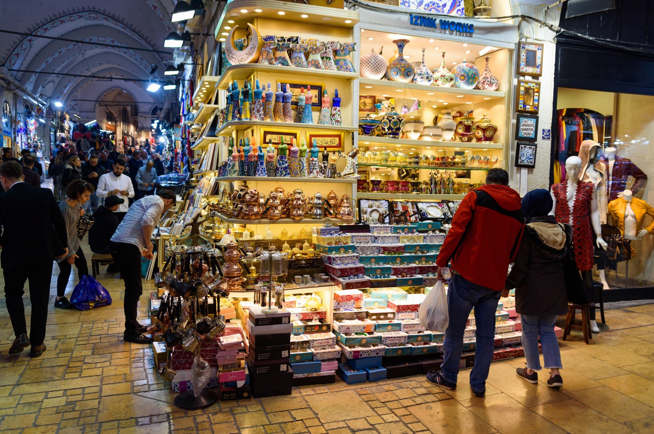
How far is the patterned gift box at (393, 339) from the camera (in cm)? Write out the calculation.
Edge pixels: (381, 339), (407, 337)
True size ~ 22.2 cm
Size in pixels = sqrt((407 - 381)**2 + (339 - 337)**2) = 26 px
Focal length ~ 460 px
Distance from the camera = focal length * true size / size in pixels = 460 * 22.2 / 26 = 392.8 cm
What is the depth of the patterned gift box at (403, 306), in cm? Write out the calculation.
Edge pixels: (388, 306), (419, 305)
True size ~ 29.0 cm
Size in pixels = sqrt((419 - 388)**2 + (306 - 305)**2) = 31 px
Distance from the camera = focal length * true size / size in pixels = 460 * 29.0 / 31 = 430.3 cm
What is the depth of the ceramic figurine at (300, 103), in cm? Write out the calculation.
Edge pixels: (302, 87), (298, 122)
True size ~ 36.6 cm
Size in pixels = sqrt((302 - 298)**2 + (122 - 87)**2) = 35 px
Distance from the camera = focal length * true size / size in pixels = 460 * 36.6 / 35 = 481.0 cm
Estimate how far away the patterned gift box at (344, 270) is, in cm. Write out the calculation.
Edge pixels: (324, 270), (364, 270)
True size ~ 36.3 cm
Size in pixels = 364 - 324 = 40 px
Distance from the camera = focal length * true size / size in pixels = 460 * 36.3 / 40 = 417.4 cm
